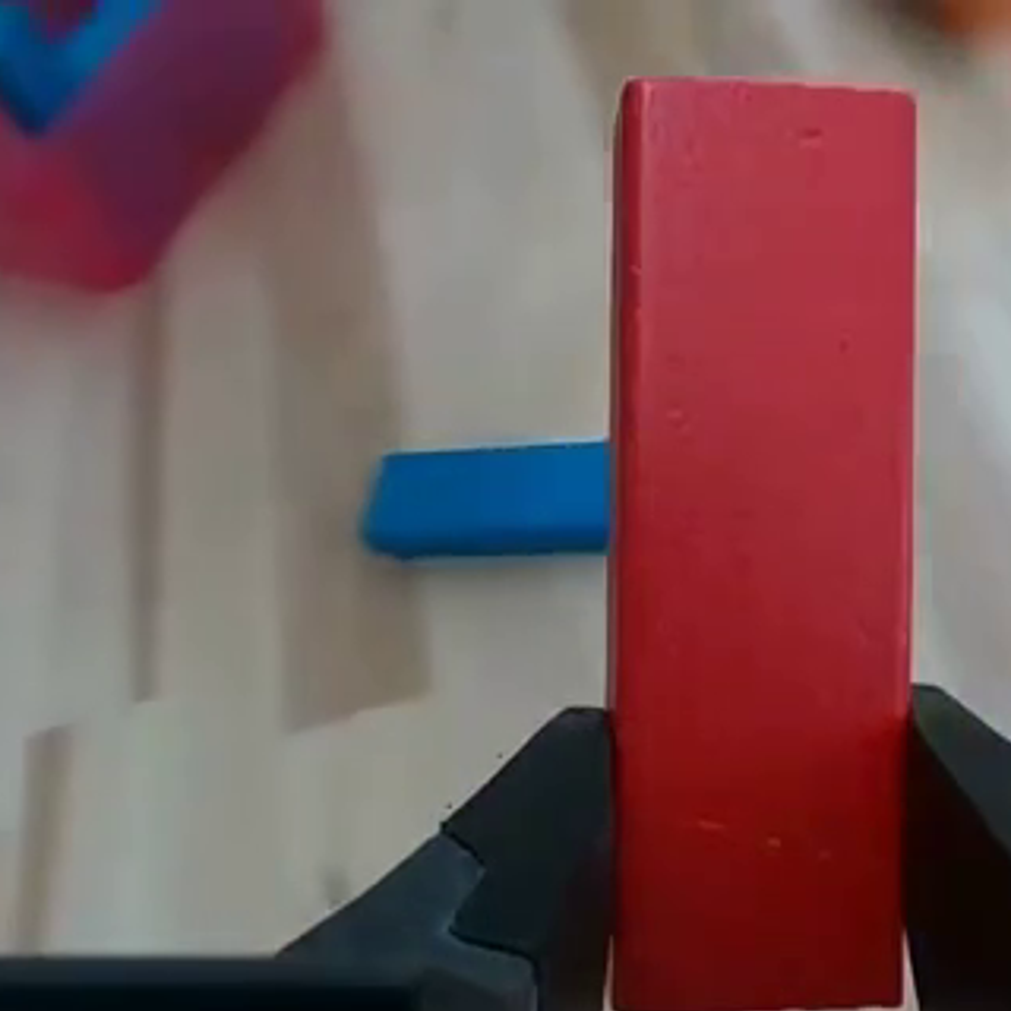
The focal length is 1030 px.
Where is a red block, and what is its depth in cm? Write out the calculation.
Location: (762, 390)
Edge pixels: (754, 1008), (768, 82)
Size in pixels = sqrt((768 - 754)**2 + (1008 - 82)**2) = 926 px
True size ~ 8.7 cm
Distance from the camera = focal length * true size / size in pixels = 1030 * 8.7 / 926 = 9.7 cm
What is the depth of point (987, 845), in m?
0.07
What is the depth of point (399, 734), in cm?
28.4
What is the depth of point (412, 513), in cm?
30.1
